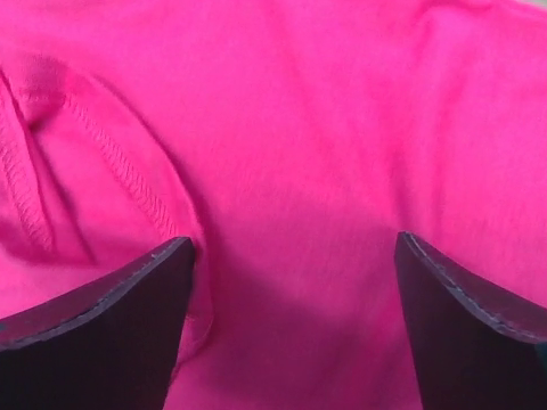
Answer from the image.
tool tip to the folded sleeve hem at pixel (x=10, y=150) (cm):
11.6
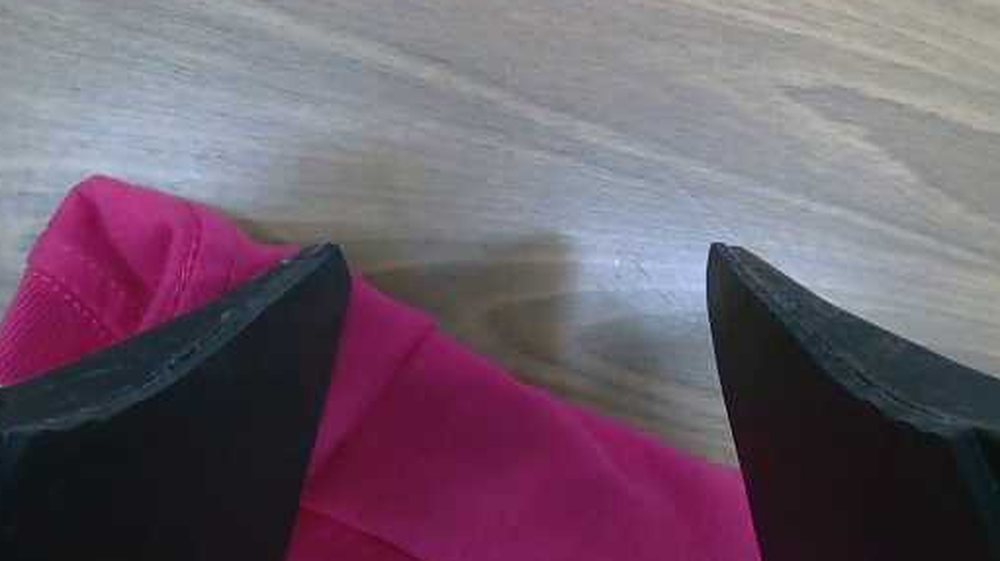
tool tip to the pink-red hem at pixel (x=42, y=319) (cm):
8.7
